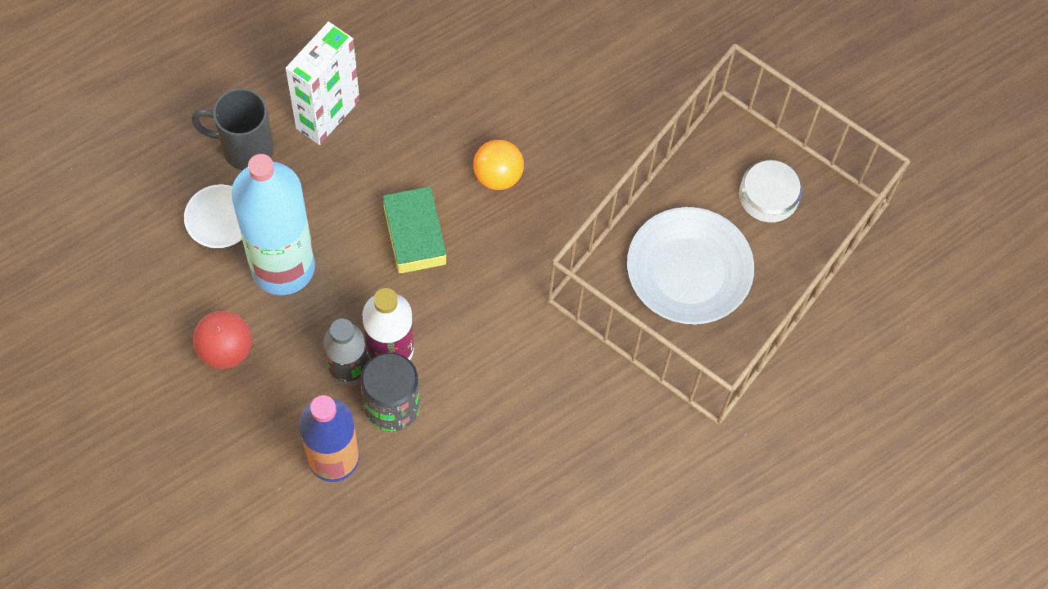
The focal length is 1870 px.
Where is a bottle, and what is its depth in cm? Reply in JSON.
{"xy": [273, 226], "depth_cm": 233.7}
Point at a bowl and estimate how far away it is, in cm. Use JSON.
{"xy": [213, 218], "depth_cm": 258.0}
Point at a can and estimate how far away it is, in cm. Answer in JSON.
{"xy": [770, 191], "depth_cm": 259.0}
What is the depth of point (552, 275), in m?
2.462
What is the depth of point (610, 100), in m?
2.675
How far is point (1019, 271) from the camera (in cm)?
259.4
